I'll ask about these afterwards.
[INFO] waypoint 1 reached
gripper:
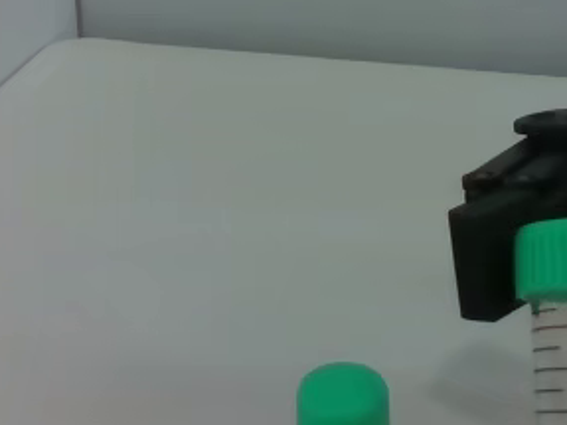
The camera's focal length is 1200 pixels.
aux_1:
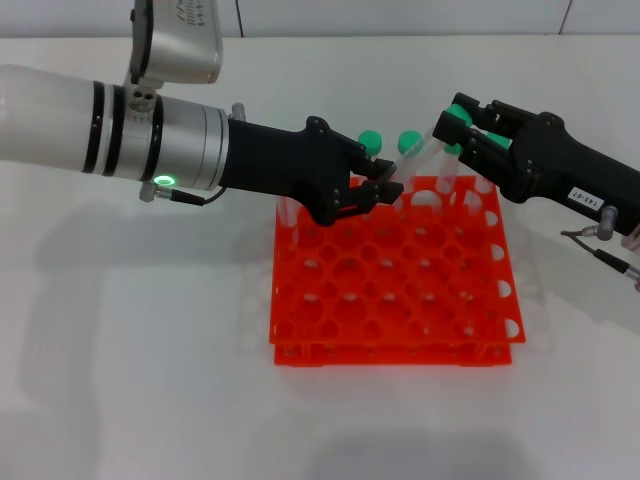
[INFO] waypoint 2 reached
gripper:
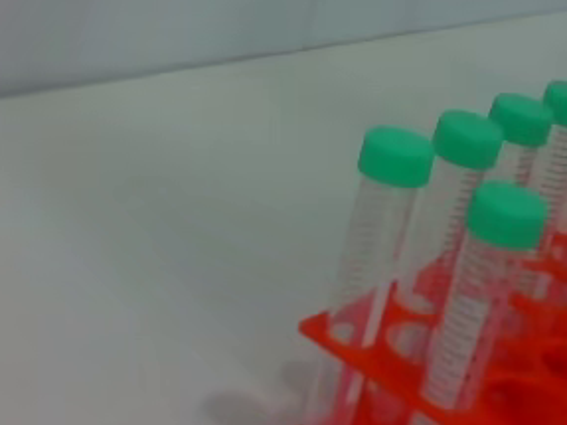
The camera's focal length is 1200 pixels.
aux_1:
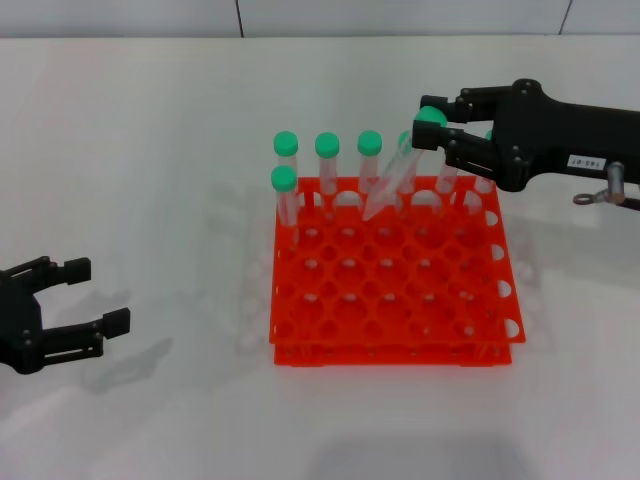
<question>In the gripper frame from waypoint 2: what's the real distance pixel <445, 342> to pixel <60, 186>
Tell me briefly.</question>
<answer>About 0.24 meters apart.</answer>
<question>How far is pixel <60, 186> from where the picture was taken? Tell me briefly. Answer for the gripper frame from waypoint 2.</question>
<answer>The camera is 0.53 meters from pixel <60, 186>.</answer>
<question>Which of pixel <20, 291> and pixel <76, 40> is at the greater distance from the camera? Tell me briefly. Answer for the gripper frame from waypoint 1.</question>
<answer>Pixel <76, 40> is the farther one.</answer>
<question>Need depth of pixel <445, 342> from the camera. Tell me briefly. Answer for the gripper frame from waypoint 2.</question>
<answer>Looks like 0.34 meters.</answer>
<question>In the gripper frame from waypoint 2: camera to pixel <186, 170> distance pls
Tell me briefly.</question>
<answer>Somewhere near 0.58 meters.</answer>
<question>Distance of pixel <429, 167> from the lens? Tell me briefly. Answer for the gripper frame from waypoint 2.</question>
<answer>The depth is 0.34 meters.</answer>
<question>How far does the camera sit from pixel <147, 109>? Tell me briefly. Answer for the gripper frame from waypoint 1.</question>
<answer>0.71 meters.</answer>
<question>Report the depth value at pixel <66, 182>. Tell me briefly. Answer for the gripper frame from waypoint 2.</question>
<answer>Looks like 0.54 meters.</answer>
